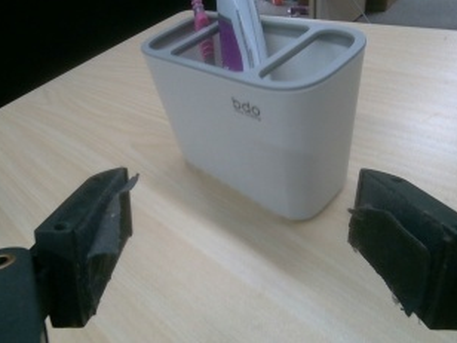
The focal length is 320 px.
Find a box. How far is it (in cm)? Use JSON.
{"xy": [261, 119], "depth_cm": 17.6}
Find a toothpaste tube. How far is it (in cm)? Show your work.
Position in the image: (244, 49)
Edge pixels: (219, 30), (259, 25)
Size in the image = √((259 − 219)² + (30 − 25)²) = 40 px
Physical size ≈ 2.9 cm
Depth = focal length × physical size / size in the image = 320 × 2.9 / 40 = 23.2 cm
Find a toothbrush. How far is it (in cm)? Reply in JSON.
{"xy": [202, 21], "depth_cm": 24.9}
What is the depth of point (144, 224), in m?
0.26
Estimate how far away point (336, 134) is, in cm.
18.9
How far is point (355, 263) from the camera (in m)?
0.20
